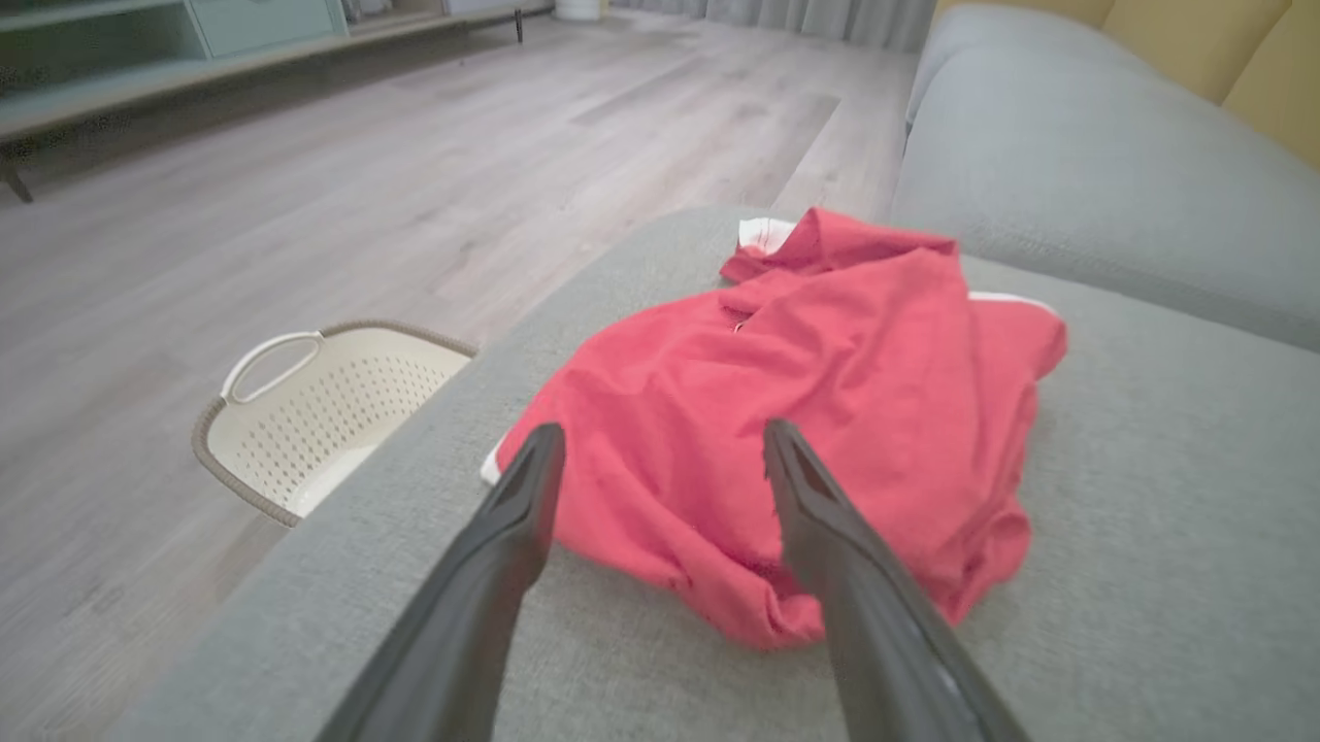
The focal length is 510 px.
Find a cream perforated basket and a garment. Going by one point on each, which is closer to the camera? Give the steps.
Cream perforated basket: pixel (329, 412), depth ≈ 60.4 cm
Garment: pixel (826, 412), depth ≈ 16.7 cm
Depths: 16.7 < 60.4
Closer: garment
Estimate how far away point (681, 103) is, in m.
1.813
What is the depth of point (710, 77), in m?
2.099
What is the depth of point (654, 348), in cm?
20.2
